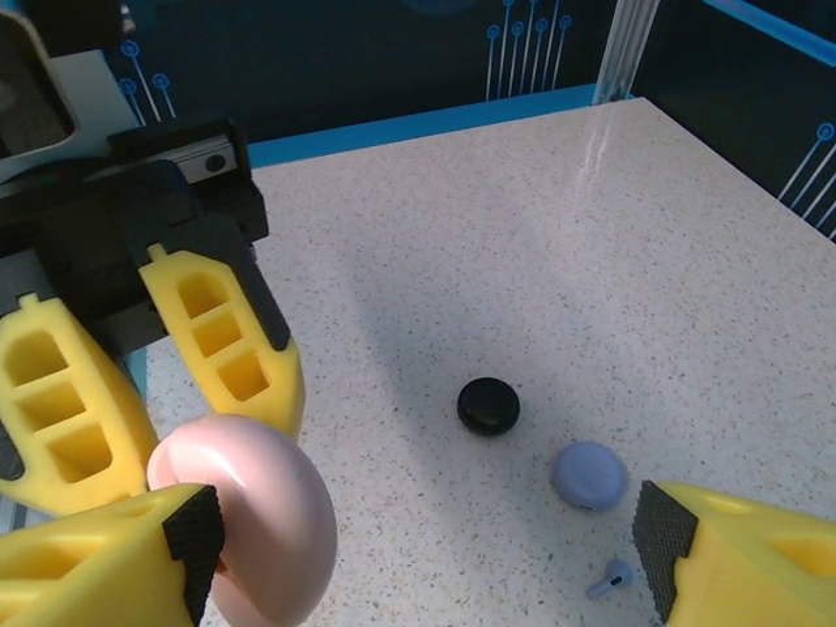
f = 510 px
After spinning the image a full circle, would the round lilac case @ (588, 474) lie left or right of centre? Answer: right
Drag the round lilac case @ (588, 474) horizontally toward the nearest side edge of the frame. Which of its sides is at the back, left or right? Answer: left
